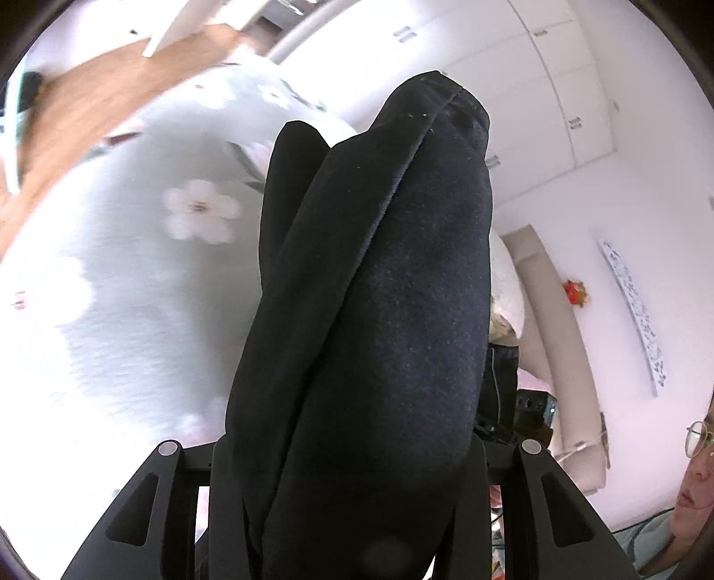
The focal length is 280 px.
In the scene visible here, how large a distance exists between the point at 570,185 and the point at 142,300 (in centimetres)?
265.2

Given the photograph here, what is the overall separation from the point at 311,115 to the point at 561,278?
1.83 m

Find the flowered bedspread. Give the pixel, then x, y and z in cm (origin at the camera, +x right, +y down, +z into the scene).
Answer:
(134, 290), at (-29.1, -1.7, 28.1)

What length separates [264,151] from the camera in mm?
590

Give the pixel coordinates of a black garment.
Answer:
(379, 312)

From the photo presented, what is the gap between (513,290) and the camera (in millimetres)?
1296

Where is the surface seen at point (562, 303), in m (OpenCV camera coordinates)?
(1.338, -0.001, 1.404)

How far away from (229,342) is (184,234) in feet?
0.63

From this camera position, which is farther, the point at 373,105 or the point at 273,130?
the point at 373,105

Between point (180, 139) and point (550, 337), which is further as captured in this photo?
point (550, 337)

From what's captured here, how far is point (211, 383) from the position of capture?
326mm

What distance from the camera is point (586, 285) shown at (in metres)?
1.38

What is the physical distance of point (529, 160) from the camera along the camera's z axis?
1.68 metres

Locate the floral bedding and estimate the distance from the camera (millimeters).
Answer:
(134,268), 290 millimeters

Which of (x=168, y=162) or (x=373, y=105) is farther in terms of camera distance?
(x=373, y=105)

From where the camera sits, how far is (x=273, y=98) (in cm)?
71.6

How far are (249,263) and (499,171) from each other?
2.18 metres

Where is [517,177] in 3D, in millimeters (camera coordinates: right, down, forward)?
(1372, -1055, 1841)

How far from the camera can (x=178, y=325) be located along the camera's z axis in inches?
12.56

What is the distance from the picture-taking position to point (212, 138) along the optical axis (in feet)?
1.55
